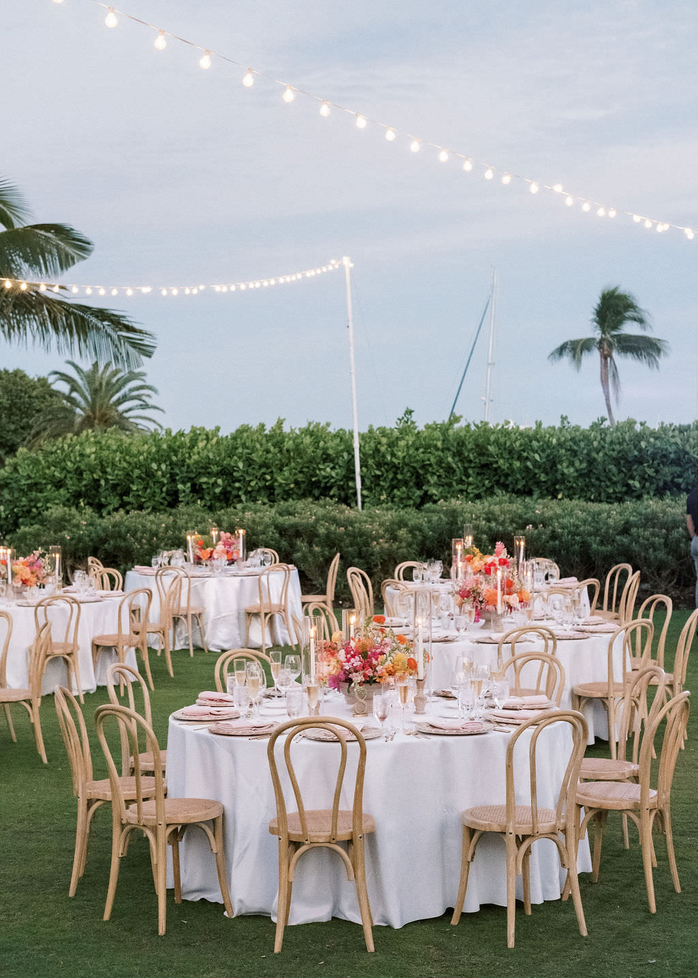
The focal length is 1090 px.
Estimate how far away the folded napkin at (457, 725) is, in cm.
452.7
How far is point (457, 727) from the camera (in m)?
4.482
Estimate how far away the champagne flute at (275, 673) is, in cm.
490.2
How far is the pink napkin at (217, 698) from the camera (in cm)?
506.6
